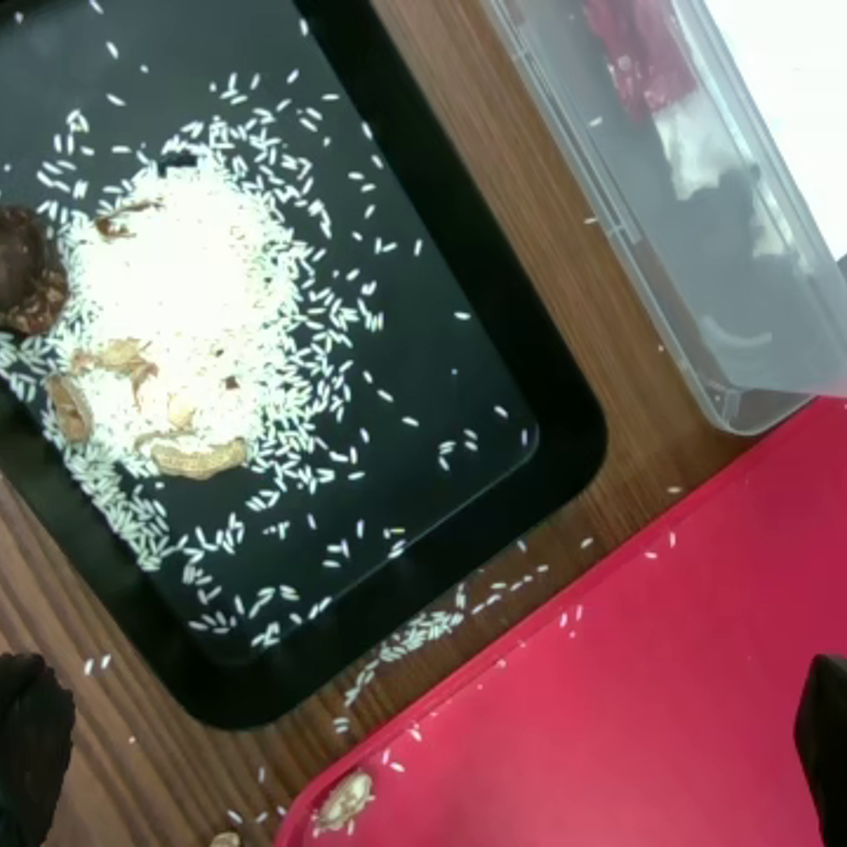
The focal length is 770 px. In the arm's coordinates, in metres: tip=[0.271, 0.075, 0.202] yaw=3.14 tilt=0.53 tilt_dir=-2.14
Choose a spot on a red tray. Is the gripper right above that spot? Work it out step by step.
Red tray: at (603, 737)
Where the gripper would land: (265, 502)
Gap right in the image ~ 0.152 m
Gap up in the image ~ -0.112 m
Image right, in the arm's axes = (cos(yaw), sin(yaw)) = (cos(3.14), sin(3.14)) = (-1.000, 0.002)
Image up, in the arm's axes = (-sin(yaw), cos(yaw)) = (-0.002, -1.000)
Move = gap right * image right + gap up * image up = 0.152 * (-1.000, 0.002) + (-0.112) * (-0.002, -1.000) = (-0.152, 0.112) m
Target = tip + move = (0.271, 0.075) + (-0.152, 0.112) = (0.119, 0.187) m
Distance to move = sqrt((-0.152)**2 + 0.112**2) = 0.189 m
Lined up (within 0.02 m)? 0.189 >= 0.02, so no
